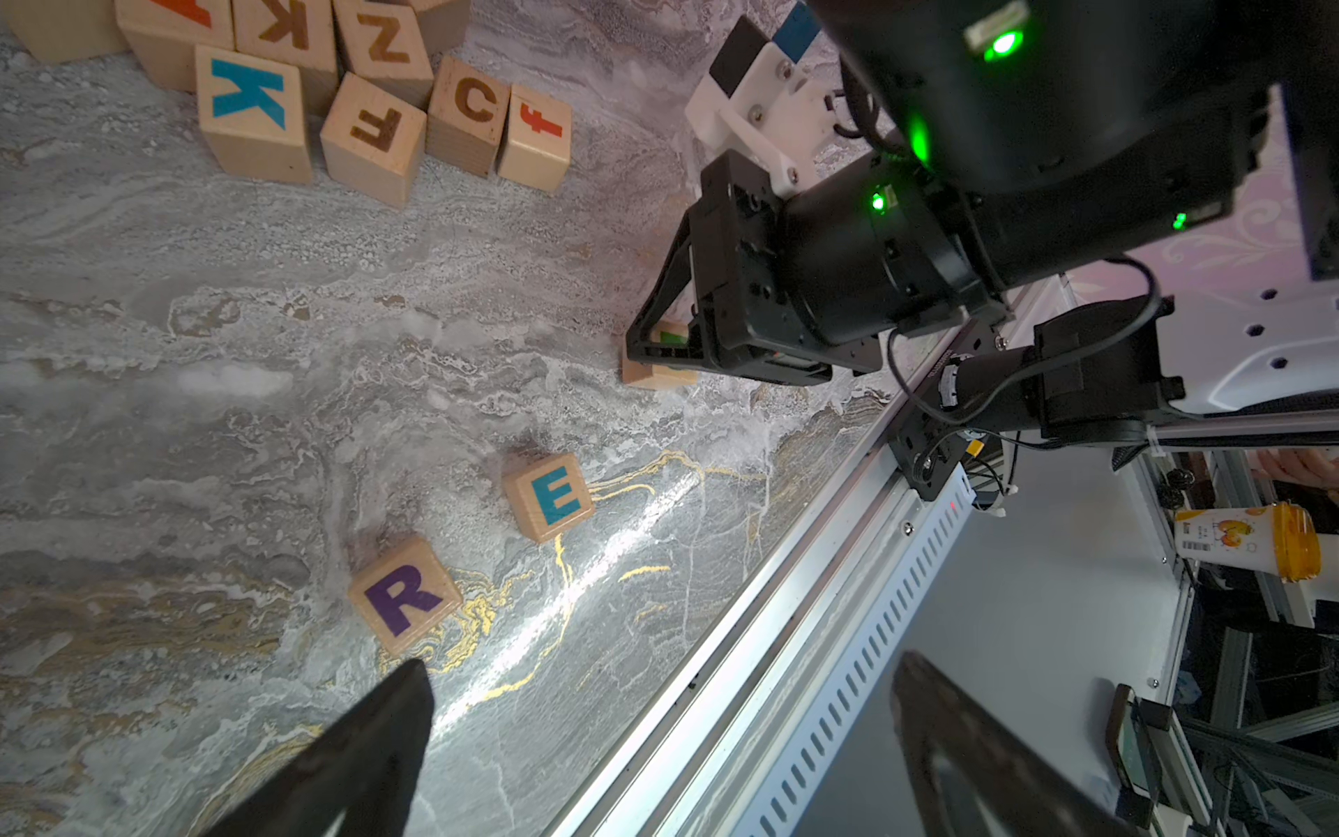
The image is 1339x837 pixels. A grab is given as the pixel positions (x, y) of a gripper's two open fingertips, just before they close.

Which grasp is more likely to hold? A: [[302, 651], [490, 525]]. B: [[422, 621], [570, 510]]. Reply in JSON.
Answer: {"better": "A", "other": "finger_hits_object"}

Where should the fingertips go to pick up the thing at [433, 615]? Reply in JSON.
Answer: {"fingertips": [[341, 632], [462, 542]]}

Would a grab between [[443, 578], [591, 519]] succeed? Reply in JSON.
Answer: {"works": false, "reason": "blocked"}

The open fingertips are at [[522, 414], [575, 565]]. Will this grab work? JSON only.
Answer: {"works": true}

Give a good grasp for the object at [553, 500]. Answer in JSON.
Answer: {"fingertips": [[489, 520], [589, 469]]}

